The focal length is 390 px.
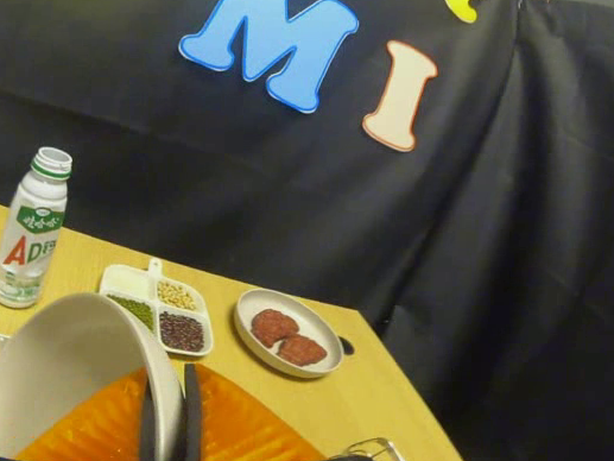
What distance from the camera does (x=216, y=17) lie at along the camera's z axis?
610 mm

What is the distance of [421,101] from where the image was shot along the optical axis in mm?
934

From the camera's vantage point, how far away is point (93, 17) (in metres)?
0.495

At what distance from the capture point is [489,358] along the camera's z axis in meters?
0.927

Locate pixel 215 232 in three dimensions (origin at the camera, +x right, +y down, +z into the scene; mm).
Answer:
(-197, 5, 829)

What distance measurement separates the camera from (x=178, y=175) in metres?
0.729

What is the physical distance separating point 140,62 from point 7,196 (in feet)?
1.282

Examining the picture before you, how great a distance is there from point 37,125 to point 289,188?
1.785 ft

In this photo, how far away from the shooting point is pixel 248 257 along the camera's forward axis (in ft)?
2.938

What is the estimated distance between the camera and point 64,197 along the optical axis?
299 mm

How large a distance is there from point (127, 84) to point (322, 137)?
43.3cm

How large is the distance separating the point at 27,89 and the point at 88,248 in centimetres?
34.6

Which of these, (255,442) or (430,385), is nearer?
(255,442)

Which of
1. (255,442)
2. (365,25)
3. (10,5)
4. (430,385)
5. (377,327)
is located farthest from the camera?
(377,327)

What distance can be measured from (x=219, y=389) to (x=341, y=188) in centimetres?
82.9

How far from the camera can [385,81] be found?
86.2cm

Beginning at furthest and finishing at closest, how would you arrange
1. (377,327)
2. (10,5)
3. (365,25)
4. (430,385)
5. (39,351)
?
1. (377,327)
2. (430,385)
3. (365,25)
4. (10,5)
5. (39,351)

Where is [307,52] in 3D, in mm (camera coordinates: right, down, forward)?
(25, -417, 739)

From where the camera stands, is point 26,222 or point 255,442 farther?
point 26,222

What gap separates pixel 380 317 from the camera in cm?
113.7

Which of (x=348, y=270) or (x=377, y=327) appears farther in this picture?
(x=377, y=327)

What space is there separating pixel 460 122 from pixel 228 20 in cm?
69.6

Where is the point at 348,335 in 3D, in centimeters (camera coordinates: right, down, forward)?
(9.5, 24.1, 77.0)
